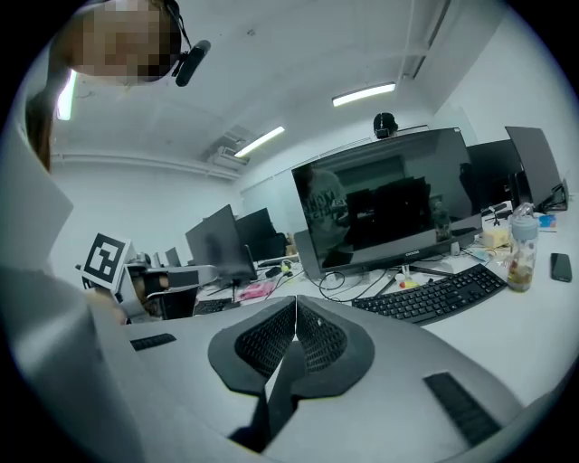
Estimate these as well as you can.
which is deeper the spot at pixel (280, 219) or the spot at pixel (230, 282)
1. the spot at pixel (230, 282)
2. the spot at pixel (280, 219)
2
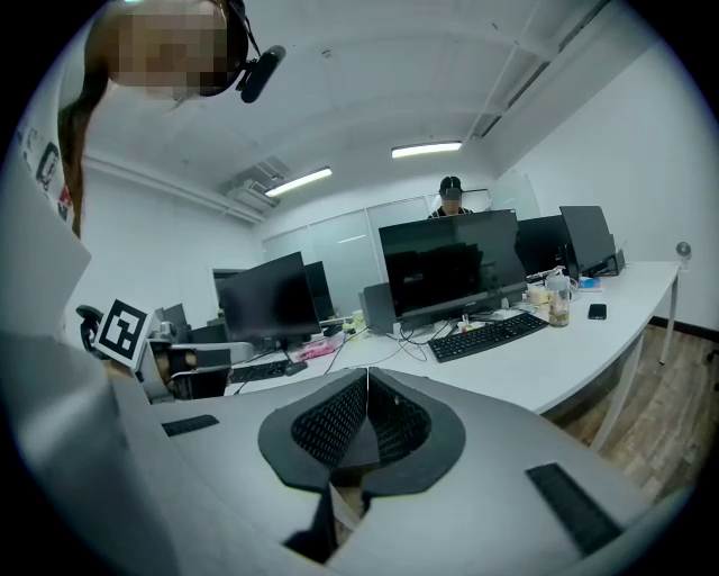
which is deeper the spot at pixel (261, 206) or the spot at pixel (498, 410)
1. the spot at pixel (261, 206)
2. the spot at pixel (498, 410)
1
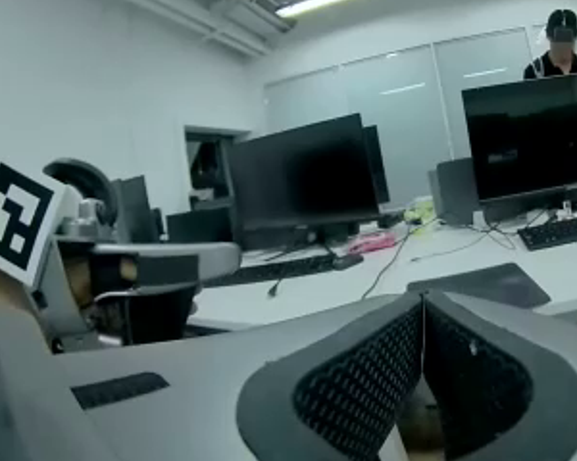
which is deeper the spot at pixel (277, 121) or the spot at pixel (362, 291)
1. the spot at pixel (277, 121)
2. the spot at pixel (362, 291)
1
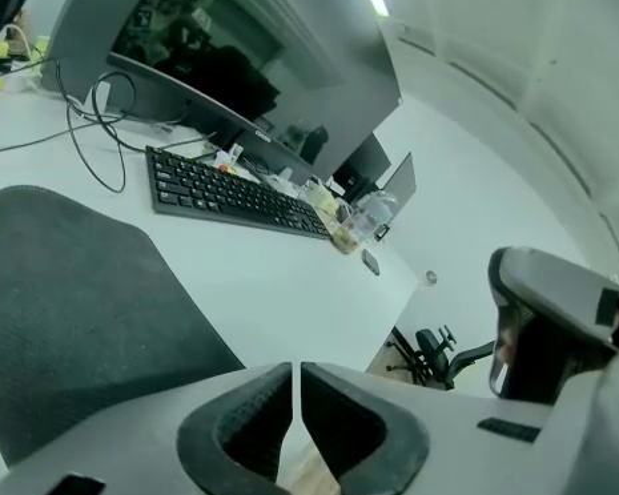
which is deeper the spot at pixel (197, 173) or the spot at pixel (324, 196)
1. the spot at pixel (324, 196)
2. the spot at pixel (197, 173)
1
